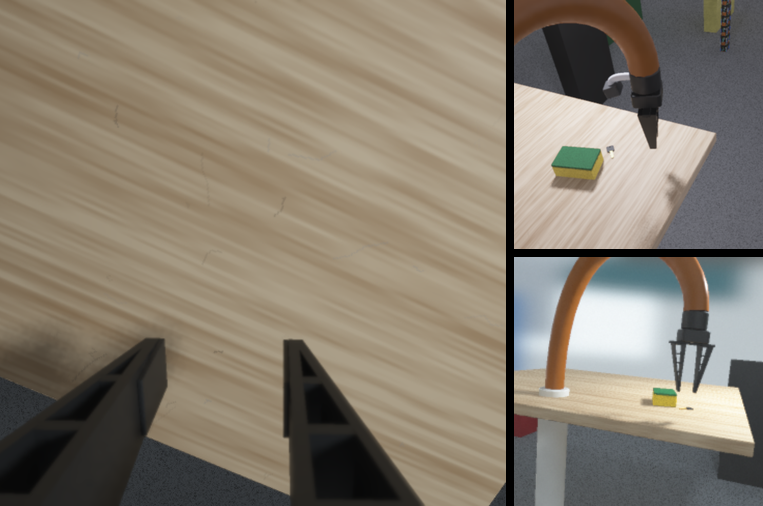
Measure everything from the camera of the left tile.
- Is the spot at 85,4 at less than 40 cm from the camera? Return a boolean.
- True
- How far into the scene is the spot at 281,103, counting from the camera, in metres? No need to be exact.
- From the viewpoint of this photo, the spot at 281,103 is 0.18 m away.
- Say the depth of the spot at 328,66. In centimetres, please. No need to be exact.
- Seen from the camera, the spot at 328,66 lies at a depth of 18 cm.
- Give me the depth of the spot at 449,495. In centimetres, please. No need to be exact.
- Measured from the camera, the spot at 449,495 is 23 cm away.
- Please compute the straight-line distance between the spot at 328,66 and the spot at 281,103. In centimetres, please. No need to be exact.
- The distance from the spot at 328,66 to the spot at 281,103 is 2 cm.
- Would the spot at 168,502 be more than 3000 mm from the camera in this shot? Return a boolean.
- False
